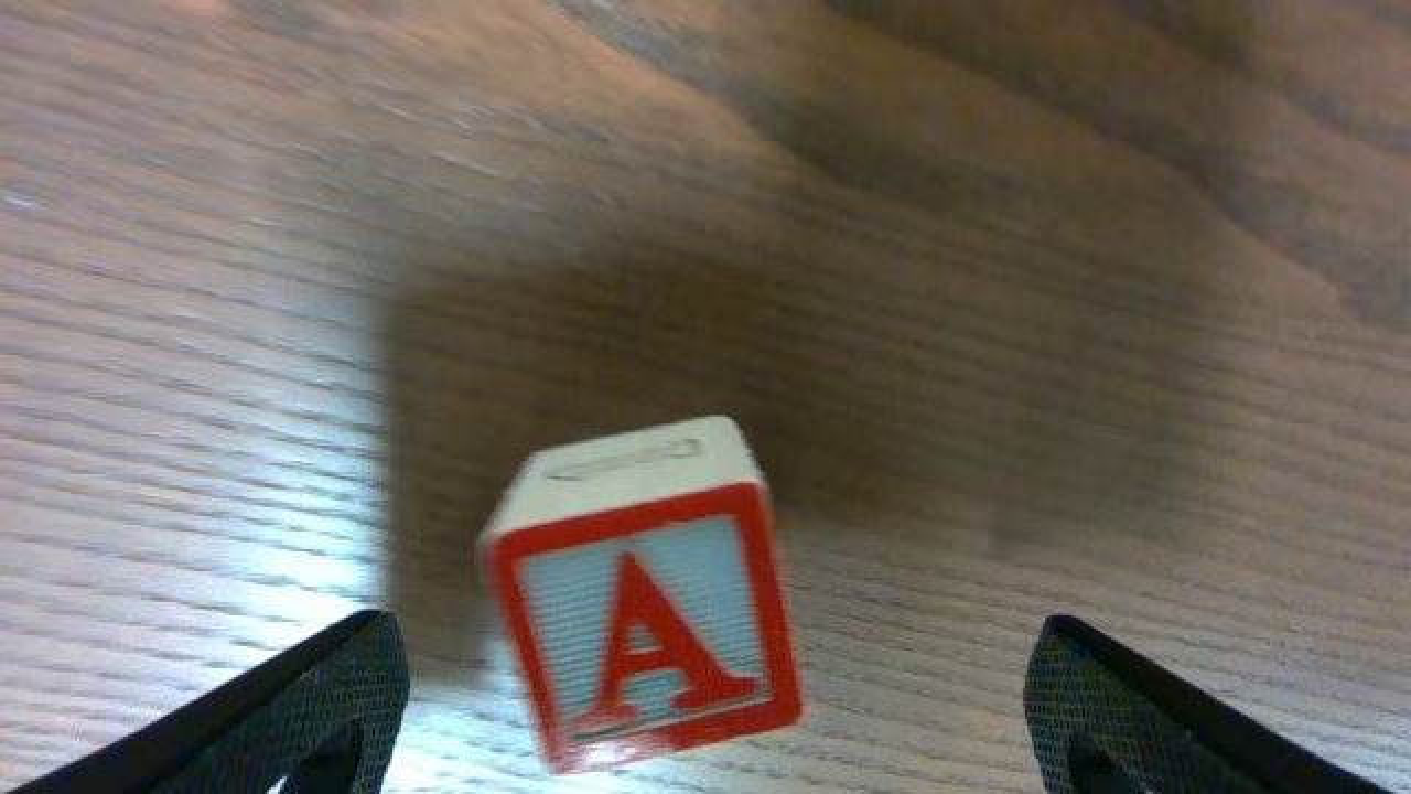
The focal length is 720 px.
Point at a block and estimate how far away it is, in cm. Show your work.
Pixel: (629, 532)
Edges: (509, 624), (775, 562)
Apparent span = √((775 - 509)² + (624 - 562)²) = 273 px
Real span ≈ 2.8 cm
Depth = focal length · real span / apparent span = 720 · 2.8 / 273 = 7.4 cm
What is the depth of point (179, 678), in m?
0.10
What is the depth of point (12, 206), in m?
0.09
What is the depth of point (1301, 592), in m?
0.12
